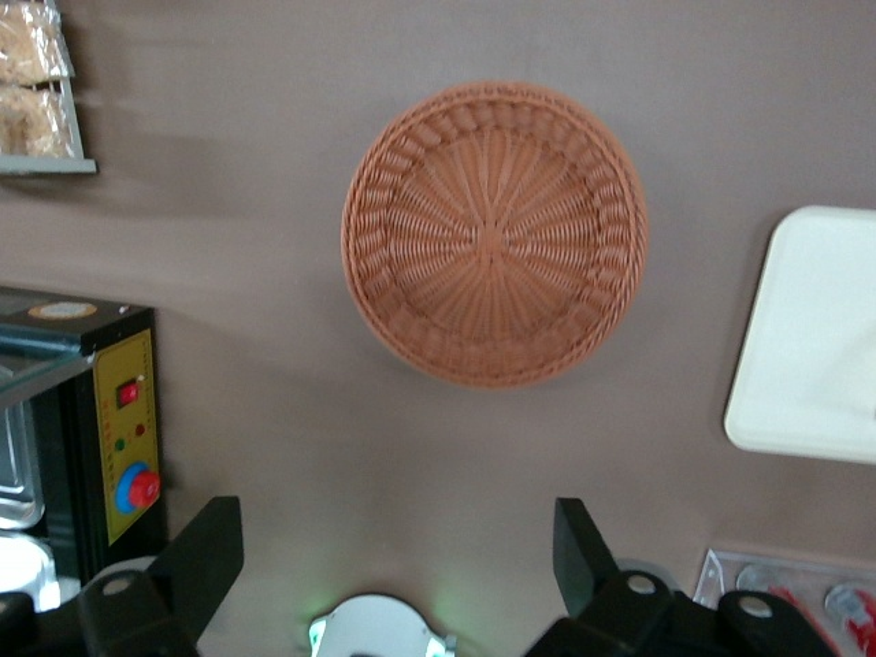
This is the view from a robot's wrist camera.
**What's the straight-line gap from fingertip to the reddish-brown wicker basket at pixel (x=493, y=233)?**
Distance from the fingertips to the reddish-brown wicker basket at pixel (x=493, y=233): 16.5 inches.

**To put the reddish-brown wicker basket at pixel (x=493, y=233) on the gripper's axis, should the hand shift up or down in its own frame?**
Shift up.

